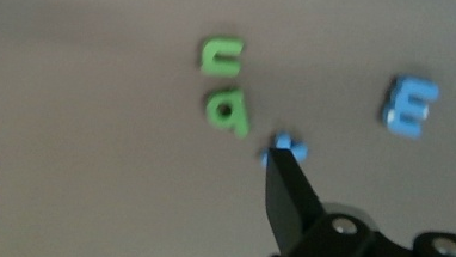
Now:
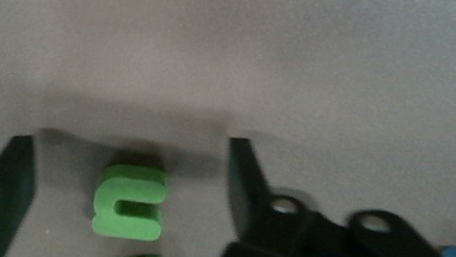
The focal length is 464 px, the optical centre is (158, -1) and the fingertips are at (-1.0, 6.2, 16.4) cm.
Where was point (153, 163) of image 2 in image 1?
[233, 34]
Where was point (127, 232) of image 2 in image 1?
[220, 73]
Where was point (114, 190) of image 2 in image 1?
[213, 48]
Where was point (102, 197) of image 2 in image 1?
[206, 53]
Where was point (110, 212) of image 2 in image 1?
[210, 61]
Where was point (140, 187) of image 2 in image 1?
[227, 46]
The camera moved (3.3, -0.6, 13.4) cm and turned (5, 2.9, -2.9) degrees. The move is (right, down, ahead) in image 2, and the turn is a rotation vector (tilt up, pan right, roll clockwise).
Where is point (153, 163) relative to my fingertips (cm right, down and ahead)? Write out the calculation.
Match in image 1: (233, 34)
Lens distortion: small
With the camera's turn undone = (233, 34) rotated by (-5, -2.9, 2.9) degrees = (207, 78)
Disparity in y = 78 - 163 = -85 px
Pixels from centre = 78 - (-1) = 79 px
Depth = (focal length · move down - pixels from centre · move ahead) / disparity = (464 · (-0.6) - 79 · 13.4) / (-85) = (-278.4 - 1058.6) / (-85) = -1337 / (-85) = 15.7 cm
Right of the camera = (x - centre x) · depth / focal length = (153 - 158) · 15.7 / 464 = -0.2 cm
Down from the camera = (y - centre y) · depth / focal length = (163 - (-1)) · 15.7 / 464 = 5.5 cm
Offset = (right, down, depth) - fingertips = (-0.2, 5.5, 15.7) - (-1.0, 6.2, 16.4) = (0.8, -0.7, -0.7) cm
Is that point where the fingertips would close? yes
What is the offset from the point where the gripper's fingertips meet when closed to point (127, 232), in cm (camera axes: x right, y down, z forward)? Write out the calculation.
Match in image 1: (220, 73)
Lens distortion: small
With the camera's turn undone = (220, 73) rotated by (-5, -2.9, 2.9) degrees = (192, 117)
Disparity in y = 117 - 232 = -115 px
Pixels from centre = 117 - (-1) = 118 px
Depth = (focal length · move down - pixels from centre · move ahead) / disparity = (464 · (-0.6) - 118 · 13.4) / (-115) = (-278.4 - 1581.2) / (-115) = -1859.6 / (-115) = 16.2 cm
Right of the camera = (x - centre x) · depth / focal length = (127 - 158) · 16.2 / 464 = -1.1 cm
Down from the camera = (y - centre y) · depth / focal length = (232 - (-1)) · 16.2 / 464 = 8.1 cm
Offset = (right, down, depth) - fingertips = (-1.1, 8.1, 16.2) - (-1.0, 6.2, 16.4) = (-0.1, 1.9, -0.2) cm
Is that point where the fingertips would close? no
